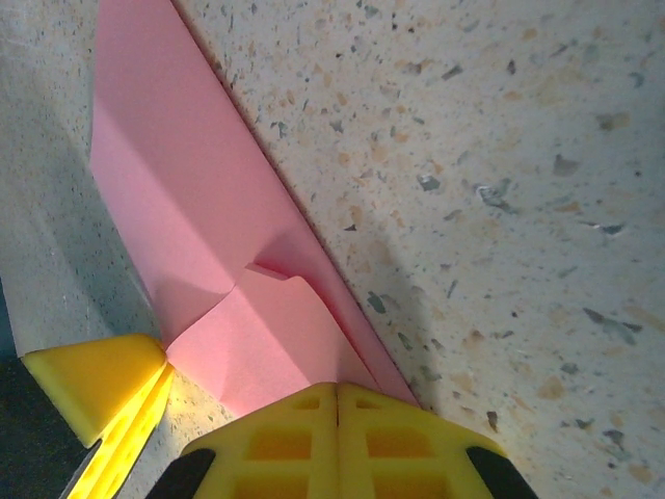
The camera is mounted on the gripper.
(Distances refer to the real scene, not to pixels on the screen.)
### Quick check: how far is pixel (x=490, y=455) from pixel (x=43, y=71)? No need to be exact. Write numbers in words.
Twenty-seven centimetres

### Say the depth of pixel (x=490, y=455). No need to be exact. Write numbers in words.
Six centimetres

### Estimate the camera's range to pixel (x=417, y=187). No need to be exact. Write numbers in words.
Seven centimetres

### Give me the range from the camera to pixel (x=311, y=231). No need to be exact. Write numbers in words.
Nine centimetres

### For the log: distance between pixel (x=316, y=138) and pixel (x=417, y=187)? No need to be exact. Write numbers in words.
Three centimetres

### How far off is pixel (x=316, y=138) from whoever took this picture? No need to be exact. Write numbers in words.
Nine centimetres

